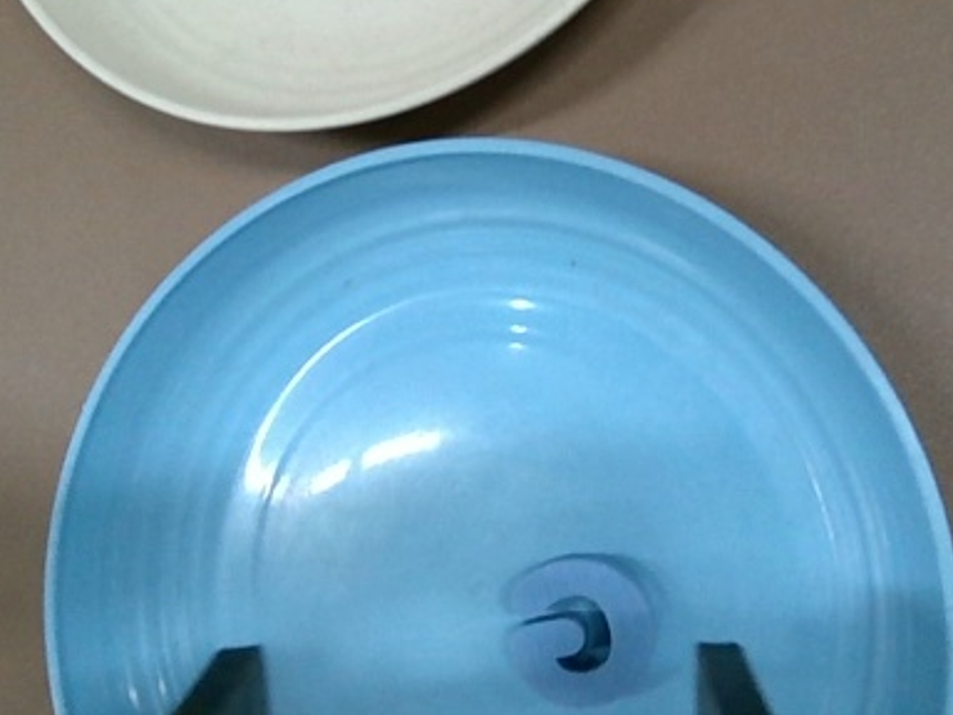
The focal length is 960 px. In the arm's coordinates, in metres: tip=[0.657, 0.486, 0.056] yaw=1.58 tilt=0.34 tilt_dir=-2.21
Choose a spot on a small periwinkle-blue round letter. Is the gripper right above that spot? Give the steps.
Small periwinkle-blue round letter: pixel (581, 629)
Going straight down, the gripper lands at: (549, 619)
Gap right in the image ≈ 0.008 m
Gap up in the image ≈ -0.002 m
Image right, in the arm's axes = (cos(yaw), sin(yaw)) = (cos(1.58), sin(1.58)) = (-0.009, 1.000)
Image up, in the arm's axes = (-sin(yaw), cos(yaw)) = (-1.000, -0.009)
Move = gap right × image right + gap up × image up = 0.008 × (-0.009, 1.000) + (-0.002) × (-1.000, -0.009) = (0.002, 0.008) m
Target = tip + move = (0.657, 0.486) + (0.002, 0.008) = (0.659, 0.494) m
Length of the move = √(0.002² + 0.008²) = 0.008 m
Lined up (within 0.02 m)? 0.008 < 0.02, so yes
